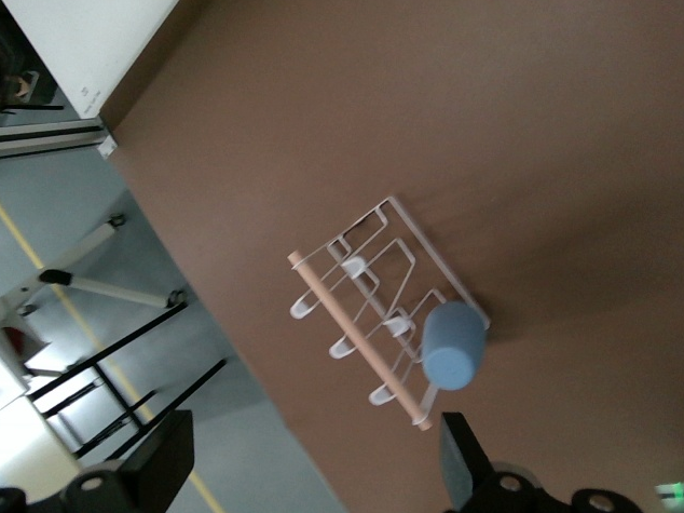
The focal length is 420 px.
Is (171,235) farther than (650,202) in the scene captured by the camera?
Yes

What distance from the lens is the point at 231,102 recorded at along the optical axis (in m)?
0.623

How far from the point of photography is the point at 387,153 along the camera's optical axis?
0.548m

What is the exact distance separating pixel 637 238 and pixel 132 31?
2.459 feet

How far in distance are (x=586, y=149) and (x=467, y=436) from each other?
431mm

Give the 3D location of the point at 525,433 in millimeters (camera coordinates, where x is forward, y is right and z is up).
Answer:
(615, 274, -264)

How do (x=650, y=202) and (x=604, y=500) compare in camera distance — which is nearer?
(x=604, y=500)

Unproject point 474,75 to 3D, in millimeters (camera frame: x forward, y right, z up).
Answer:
(471, 149, 205)

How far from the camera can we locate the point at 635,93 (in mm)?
415

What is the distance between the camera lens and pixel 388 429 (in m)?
0.730

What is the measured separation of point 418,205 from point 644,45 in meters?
0.281

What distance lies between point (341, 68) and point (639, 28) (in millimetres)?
316

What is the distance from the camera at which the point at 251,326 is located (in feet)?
2.566

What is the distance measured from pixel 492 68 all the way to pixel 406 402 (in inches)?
15.04

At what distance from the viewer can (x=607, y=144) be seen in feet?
1.443

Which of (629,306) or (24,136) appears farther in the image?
(24,136)

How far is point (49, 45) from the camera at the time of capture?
2.388 feet

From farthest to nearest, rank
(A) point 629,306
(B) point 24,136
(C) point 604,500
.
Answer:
(B) point 24,136
(A) point 629,306
(C) point 604,500

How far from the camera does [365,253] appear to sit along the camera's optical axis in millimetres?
619

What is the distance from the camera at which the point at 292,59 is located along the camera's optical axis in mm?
558

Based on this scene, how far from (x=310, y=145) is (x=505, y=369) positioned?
0.423 metres

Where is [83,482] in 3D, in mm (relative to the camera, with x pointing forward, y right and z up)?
(103, -64, -56)

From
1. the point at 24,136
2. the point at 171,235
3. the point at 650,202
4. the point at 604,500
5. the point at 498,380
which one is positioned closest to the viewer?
the point at 604,500
